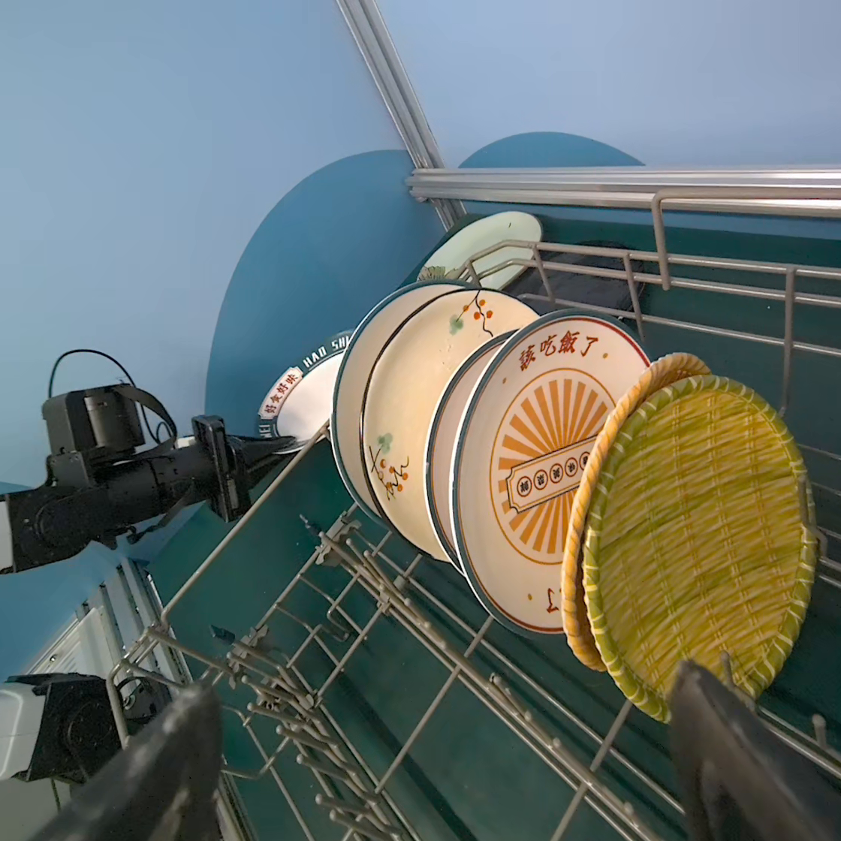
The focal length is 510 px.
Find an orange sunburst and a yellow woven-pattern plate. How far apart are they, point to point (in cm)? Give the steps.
Orange sunburst: at (542, 483), depth ~ 33.4 cm
Yellow woven-pattern plate: at (697, 531), depth ~ 29.3 cm
Gap in the image plane ~ 8.4 cm
Depth gap = 33.4 - 29.3 = 4.1 cm
Straight-line distance = sqrt(gap in the image plane**2 + depth gap**2) = sqrt(8.4**2 + 4.1**2) = 9.3 cm
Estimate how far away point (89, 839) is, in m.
0.061
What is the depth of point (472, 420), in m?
0.290
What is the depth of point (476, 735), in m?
0.376
